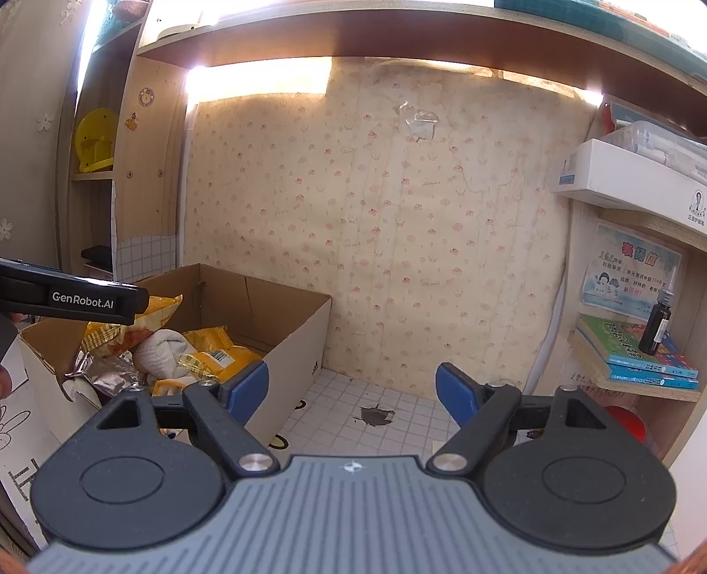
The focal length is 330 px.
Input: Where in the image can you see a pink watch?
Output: not in view
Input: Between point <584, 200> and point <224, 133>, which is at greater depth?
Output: point <224, 133>
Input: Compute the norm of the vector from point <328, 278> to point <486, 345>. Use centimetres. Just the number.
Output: 22.5
